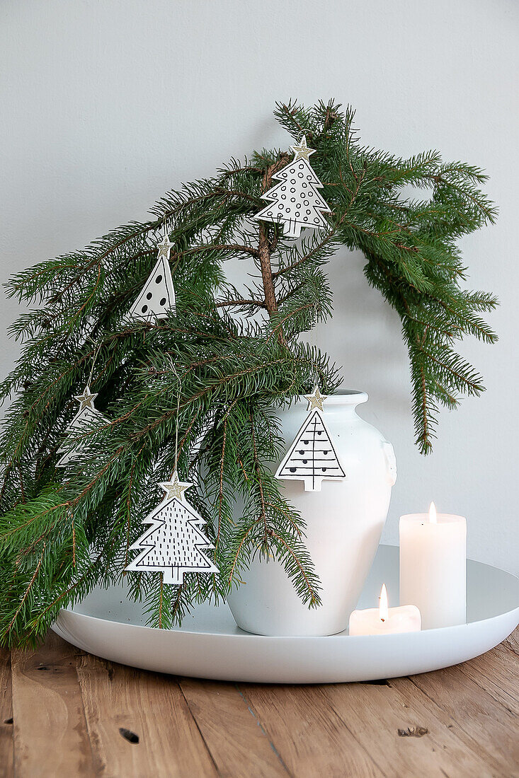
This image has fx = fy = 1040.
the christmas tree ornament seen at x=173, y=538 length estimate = 0.110 metres
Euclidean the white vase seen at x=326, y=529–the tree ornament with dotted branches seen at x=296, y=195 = 0.376 metres
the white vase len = 0.271 metres
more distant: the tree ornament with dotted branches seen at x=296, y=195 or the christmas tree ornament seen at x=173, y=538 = The tree ornament with dotted branches
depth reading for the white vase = 1.097 metres
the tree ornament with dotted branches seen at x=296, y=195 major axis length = 0.116 metres
